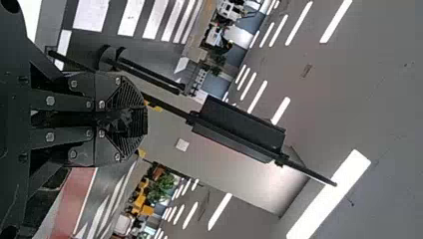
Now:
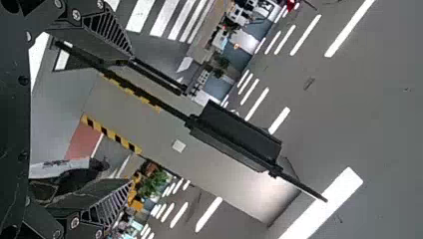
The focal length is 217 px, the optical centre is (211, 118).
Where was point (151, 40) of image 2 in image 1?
[144, 43]
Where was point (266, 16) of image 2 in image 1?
[258, 9]
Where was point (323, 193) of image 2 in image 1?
[332, 178]
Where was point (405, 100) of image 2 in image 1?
[406, 76]
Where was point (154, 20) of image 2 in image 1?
[145, 22]
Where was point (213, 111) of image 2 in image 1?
[213, 104]
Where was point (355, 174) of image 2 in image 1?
[362, 156]
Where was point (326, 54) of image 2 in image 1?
[321, 40]
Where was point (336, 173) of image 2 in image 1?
[343, 157]
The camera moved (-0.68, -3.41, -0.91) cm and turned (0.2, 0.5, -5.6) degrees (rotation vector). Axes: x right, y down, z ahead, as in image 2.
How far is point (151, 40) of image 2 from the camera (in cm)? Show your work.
Same point in image 1: (144, 43)
Lens distortion: small
Corrected for the turn = (144, 43) rotated by (-0.2, -0.5, 5.6) degrees = (150, 37)
Shift in y = 37 - 40 = -3 px, too small to triangulate
Depth by eye ~ 318.8 cm
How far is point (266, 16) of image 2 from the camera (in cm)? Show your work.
Same point in image 1: (258, 9)
Lens distortion: small
Corrected for the turn = (258, 9) rotated by (-0.2, -0.5, 5.6) degrees = (266, 15)
Shift in y = 15 - 16 = -1 px, too small to triangulate
Depth by eye ~ 1206.2 cm
